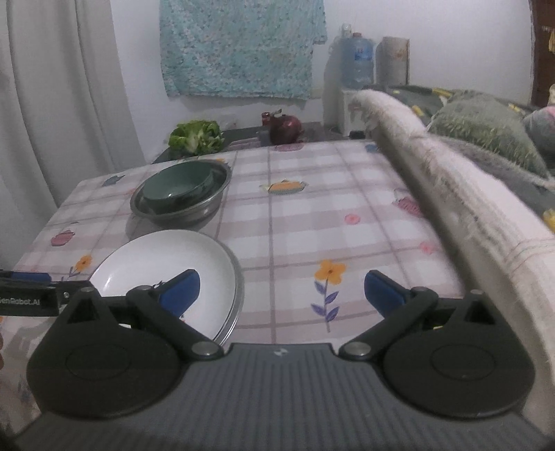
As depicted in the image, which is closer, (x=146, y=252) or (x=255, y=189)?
(x=146, y=252)

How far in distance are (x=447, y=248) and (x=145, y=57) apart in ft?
7.156

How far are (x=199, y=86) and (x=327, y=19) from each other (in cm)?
117.5

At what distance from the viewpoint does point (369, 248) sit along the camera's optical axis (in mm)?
300

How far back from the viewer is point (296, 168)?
1.606 ft

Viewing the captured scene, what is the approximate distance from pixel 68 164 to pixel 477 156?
6.176 ft

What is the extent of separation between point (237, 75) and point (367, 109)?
1.574 meters

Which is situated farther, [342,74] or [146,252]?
[342,74]

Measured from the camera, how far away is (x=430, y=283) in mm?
244

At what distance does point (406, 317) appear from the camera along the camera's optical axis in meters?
0.067

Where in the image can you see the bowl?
(177, 189)

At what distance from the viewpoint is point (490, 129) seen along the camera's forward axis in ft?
1.203

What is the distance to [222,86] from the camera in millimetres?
1911

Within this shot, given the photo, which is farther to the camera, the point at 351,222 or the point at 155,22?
the point at 155,22

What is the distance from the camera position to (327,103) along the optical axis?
2011 mm

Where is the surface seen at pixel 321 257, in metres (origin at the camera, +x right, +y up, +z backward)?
(0.046, -0.053, -0.297)

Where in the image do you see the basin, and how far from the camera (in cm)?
[208,205], 35.5 cm

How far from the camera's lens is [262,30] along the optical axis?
5.449 feet

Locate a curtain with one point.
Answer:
[52,104]

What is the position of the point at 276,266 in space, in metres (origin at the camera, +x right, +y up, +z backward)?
(-0.006, -0.063, -0.292)
